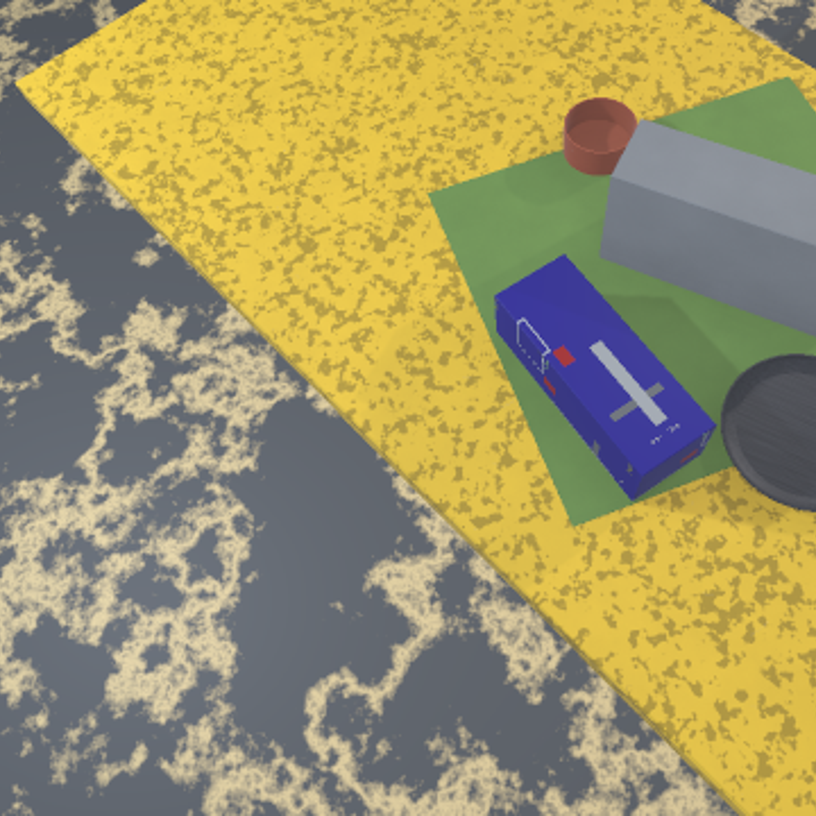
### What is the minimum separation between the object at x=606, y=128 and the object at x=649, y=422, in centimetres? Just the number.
13.6

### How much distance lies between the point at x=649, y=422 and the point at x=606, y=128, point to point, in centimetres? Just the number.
34.4

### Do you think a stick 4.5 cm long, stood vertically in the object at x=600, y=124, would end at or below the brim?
nope

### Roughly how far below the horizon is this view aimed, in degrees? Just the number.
64

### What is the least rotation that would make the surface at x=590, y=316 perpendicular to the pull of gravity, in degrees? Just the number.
0

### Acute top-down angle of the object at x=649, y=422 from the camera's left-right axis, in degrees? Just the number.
58

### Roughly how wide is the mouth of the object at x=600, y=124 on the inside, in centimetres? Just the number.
6.6

